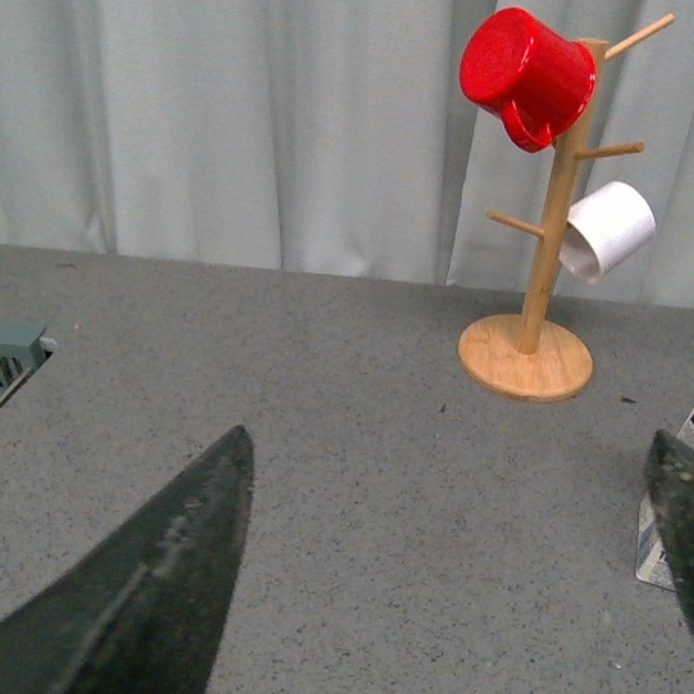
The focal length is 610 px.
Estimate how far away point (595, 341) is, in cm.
64.3
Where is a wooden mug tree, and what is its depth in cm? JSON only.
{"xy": [522, 356], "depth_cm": 58.9}
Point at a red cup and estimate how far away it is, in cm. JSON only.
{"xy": [529, 75], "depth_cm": 39.8}
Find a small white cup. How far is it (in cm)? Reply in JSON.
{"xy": [610, 223], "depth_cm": 51.1}
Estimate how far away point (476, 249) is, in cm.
69.2
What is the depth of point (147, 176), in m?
0.689
